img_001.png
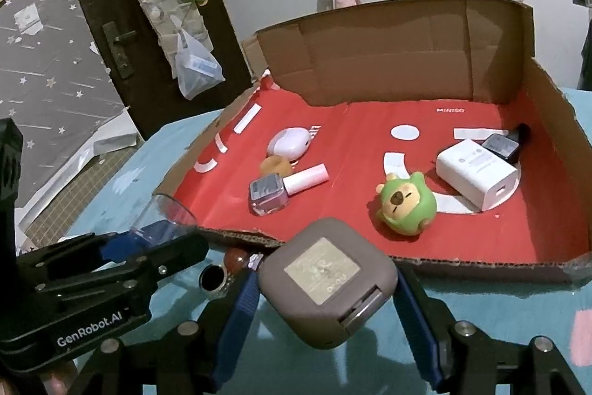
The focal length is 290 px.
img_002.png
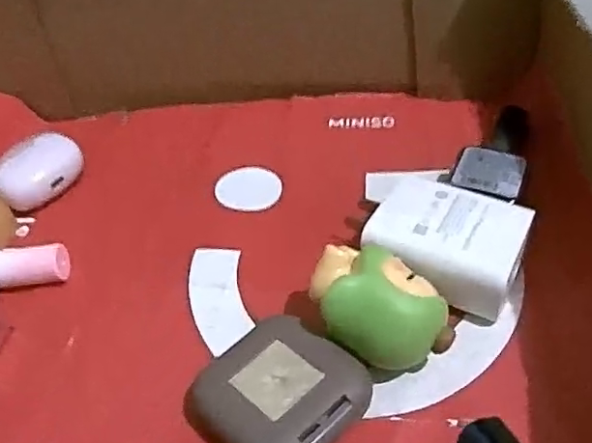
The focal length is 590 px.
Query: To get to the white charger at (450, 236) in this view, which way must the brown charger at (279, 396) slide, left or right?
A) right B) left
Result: A) right
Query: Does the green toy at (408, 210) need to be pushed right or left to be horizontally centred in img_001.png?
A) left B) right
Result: A) left
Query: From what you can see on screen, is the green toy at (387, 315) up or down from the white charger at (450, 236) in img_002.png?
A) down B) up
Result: A) down
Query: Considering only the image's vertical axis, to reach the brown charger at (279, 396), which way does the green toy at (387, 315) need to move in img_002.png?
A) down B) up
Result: A) down
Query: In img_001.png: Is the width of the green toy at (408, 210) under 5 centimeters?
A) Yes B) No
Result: A) Yes
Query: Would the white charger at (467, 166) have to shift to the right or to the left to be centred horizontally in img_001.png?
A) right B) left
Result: B) left
